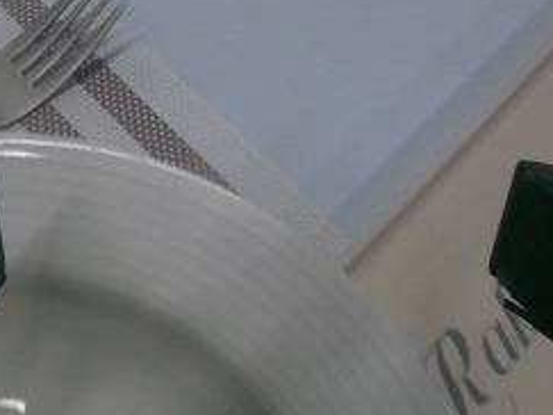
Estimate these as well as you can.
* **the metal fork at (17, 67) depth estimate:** 15.1 centimeters
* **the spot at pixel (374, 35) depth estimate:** 19.0 centimeters
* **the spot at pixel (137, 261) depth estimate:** 11.0 centimeters
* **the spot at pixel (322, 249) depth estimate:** 15.3 centimeters
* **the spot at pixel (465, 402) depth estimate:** 14.5 centimeters
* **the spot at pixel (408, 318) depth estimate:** 15.0 centimeters
